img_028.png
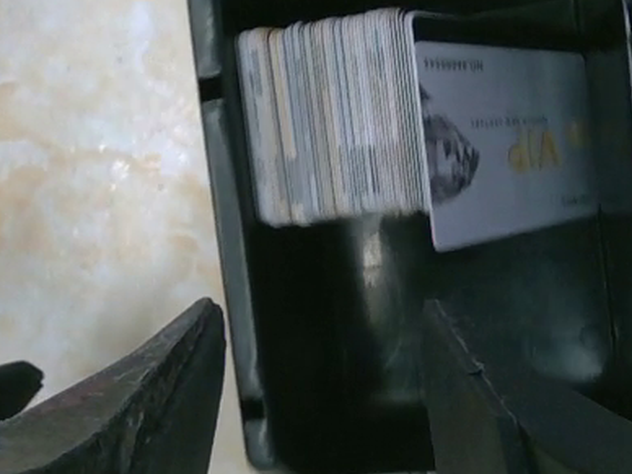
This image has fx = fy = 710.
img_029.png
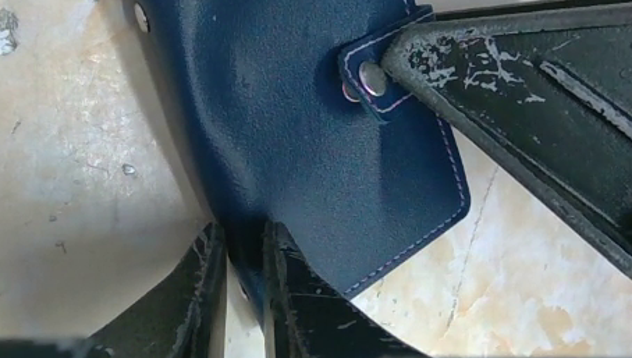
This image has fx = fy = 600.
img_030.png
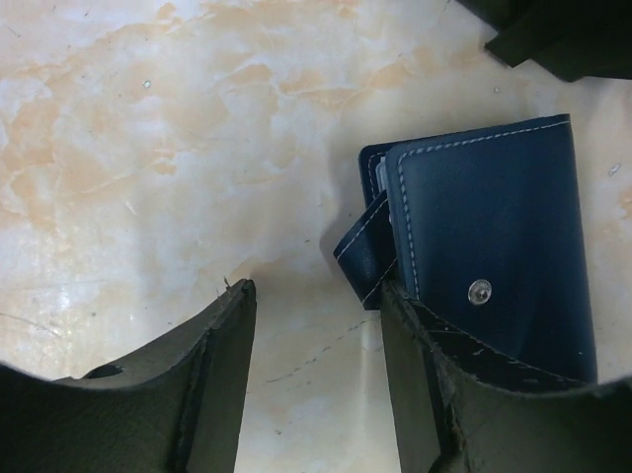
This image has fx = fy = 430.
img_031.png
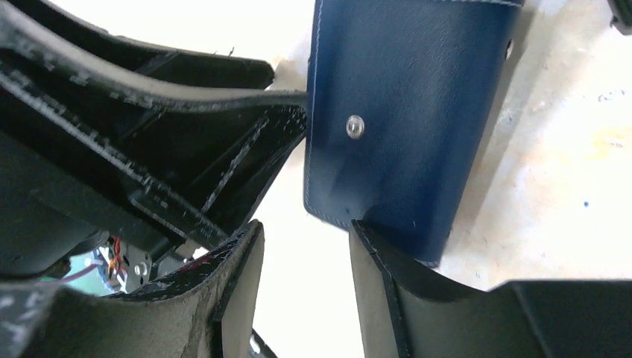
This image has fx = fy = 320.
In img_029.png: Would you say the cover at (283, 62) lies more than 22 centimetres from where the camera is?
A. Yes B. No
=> B
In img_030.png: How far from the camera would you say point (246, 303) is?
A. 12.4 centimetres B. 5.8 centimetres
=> A
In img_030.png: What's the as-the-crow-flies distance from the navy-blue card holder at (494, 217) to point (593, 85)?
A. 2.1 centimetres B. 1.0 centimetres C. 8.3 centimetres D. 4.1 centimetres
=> C
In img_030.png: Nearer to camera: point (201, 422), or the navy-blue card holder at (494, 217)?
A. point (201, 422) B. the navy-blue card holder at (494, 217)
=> A
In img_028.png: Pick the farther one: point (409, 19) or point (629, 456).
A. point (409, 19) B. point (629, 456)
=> A
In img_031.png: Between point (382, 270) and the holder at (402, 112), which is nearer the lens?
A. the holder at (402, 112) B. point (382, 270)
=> B
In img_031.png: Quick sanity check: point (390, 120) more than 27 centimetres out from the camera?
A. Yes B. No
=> B
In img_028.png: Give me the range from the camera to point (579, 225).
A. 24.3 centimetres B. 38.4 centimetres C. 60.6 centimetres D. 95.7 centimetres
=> A
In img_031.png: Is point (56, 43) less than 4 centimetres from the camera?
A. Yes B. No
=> B
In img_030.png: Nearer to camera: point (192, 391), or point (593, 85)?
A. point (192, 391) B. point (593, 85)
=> A
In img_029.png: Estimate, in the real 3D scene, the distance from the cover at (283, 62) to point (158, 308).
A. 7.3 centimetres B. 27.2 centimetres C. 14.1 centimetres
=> A
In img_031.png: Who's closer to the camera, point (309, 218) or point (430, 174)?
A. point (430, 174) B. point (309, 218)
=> A
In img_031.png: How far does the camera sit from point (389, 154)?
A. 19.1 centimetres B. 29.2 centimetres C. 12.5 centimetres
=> C
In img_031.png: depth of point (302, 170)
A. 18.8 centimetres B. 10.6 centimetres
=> A
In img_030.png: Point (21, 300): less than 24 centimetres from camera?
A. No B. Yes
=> B
